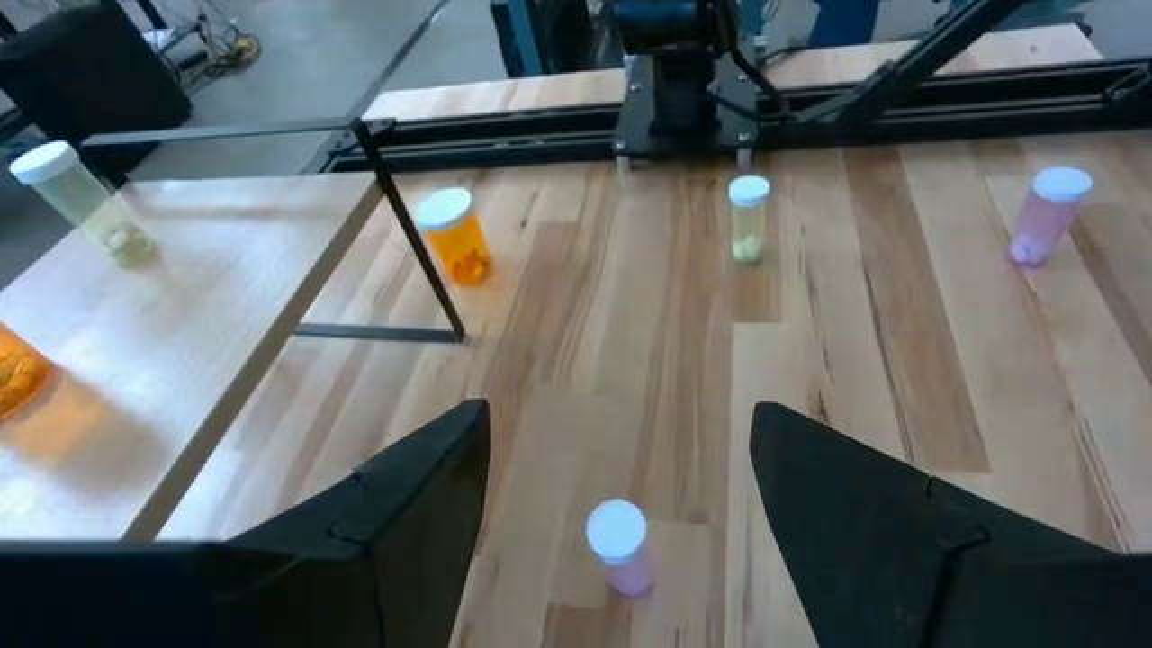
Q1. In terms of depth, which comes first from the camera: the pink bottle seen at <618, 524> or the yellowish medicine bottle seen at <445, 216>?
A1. The pink bottle, by the look of it.

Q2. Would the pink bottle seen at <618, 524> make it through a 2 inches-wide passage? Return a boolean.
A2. True

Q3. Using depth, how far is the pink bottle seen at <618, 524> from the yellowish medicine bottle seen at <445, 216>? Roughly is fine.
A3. They're about 0.27 meters apart.

